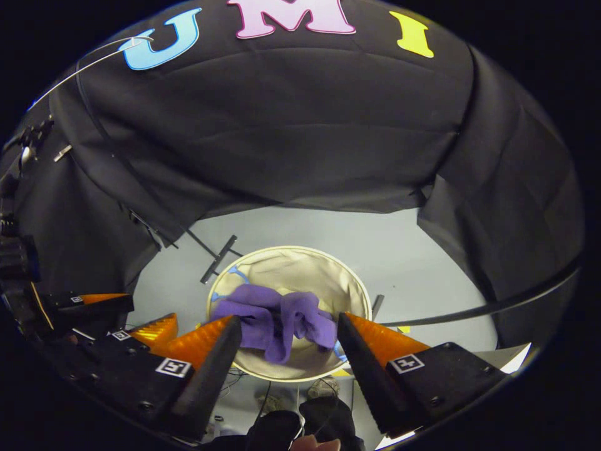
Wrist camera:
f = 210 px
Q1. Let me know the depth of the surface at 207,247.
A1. 99.4 centimeters from the camera.

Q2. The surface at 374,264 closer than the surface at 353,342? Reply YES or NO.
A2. NO

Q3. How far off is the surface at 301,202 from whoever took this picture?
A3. About 96.8 centimeters from the camera.

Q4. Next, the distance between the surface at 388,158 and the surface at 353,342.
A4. About 79.6 centimeters, straight-line.

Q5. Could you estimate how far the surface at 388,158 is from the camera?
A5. It's roughly 72.1 centimeters from the lens.

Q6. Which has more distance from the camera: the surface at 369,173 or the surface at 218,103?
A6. The more distant is the surface at 369,173.

